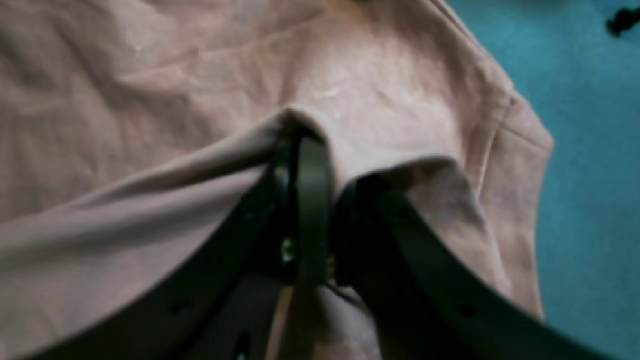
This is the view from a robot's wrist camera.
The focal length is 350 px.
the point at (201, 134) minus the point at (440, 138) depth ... 2.5 centimetres
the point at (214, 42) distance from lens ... 16.7 centimetres
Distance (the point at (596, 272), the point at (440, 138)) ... 8.1 centimetres
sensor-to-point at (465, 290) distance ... 6.0 centimetres
